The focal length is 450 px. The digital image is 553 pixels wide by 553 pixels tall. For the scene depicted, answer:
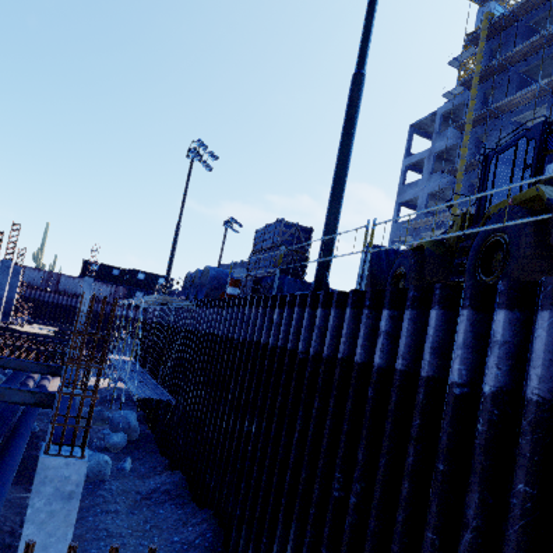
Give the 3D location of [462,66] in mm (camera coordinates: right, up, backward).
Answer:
(23579, 26748, -62164)

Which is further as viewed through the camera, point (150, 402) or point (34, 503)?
point (150, 402)

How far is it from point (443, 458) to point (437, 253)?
274 inches

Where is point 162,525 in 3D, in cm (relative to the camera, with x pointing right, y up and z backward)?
(-307, -671, -1133)

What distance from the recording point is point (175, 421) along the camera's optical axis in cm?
1673

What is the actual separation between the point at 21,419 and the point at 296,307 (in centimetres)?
1340

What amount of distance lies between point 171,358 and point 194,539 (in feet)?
32.5

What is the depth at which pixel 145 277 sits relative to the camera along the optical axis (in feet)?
193

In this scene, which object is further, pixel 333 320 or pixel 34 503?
pixel 333 320

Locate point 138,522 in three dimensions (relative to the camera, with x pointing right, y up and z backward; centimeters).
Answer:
(-375, -671, -1139)

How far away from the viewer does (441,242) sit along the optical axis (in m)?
11.9

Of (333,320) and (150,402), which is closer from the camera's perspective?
(333,320)

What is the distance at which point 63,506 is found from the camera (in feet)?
17.6

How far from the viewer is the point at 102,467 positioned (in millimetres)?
13807

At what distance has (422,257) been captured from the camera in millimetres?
11826

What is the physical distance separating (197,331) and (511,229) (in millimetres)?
11638

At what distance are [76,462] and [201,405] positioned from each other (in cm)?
893

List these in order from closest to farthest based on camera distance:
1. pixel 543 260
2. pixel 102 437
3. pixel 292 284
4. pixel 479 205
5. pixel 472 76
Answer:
1. pixel 543 260
2. pixel 479 205
3. pixel 292 284
4. pixel 102 437
5. pixel 472 76

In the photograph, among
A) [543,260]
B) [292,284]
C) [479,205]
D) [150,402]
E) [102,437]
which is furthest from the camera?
[150,402]

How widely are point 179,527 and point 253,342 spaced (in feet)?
17.3

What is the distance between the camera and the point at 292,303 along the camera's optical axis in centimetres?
1017

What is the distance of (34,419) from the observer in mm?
17390

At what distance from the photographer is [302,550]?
7623 millimetres
